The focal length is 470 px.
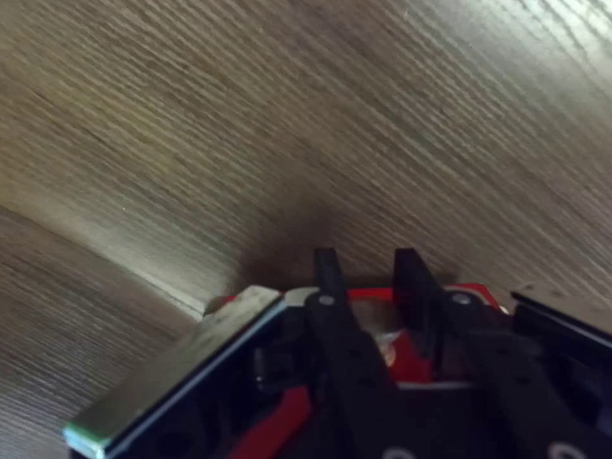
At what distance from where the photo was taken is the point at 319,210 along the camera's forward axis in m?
0.211

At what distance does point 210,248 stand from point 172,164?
0.043 meters

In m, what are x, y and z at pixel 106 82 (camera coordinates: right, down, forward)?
(-0.082, -0.060, 0.189)

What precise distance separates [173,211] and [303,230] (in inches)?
2.37

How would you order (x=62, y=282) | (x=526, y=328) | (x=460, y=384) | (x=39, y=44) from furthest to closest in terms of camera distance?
(x=62, y=282) → (x=39, y=44) → (x=526, y=328) → (x=460, y=384)

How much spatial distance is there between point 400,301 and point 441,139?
0.079 m

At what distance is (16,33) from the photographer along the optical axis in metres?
0.182

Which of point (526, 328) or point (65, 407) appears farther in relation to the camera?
point (65, 407)

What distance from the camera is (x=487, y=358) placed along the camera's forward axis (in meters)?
0.097

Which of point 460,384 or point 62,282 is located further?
point 62,282

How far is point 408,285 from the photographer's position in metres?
0.146

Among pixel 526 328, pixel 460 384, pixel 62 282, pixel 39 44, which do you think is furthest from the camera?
pixel 62 282

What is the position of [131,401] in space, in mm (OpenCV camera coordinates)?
(-34, 34, 91)

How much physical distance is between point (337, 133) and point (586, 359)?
4.91 inches

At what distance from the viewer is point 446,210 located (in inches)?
8.33

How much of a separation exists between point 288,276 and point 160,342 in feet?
0.253

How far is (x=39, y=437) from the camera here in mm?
266

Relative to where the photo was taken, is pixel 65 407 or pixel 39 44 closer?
pixel 39 44

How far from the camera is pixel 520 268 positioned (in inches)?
8.79

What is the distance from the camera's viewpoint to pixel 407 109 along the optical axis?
0.637 feet

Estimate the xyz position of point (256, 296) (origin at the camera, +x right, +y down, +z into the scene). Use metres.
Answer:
(-0.014, 0.019, 0.132)

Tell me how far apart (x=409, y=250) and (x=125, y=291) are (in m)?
0.141

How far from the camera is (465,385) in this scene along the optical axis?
0.325 ft
